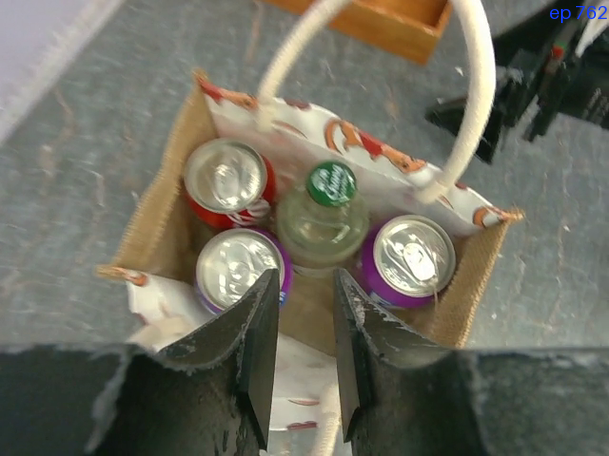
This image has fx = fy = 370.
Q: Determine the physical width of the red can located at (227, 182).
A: To fit around the red can located at (227, 182), the fingers should spread 6.0 cm.
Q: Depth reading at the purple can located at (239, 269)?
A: From the viewpoint of this photo, the purple can located at (239, 269) is 23.6 cm away.
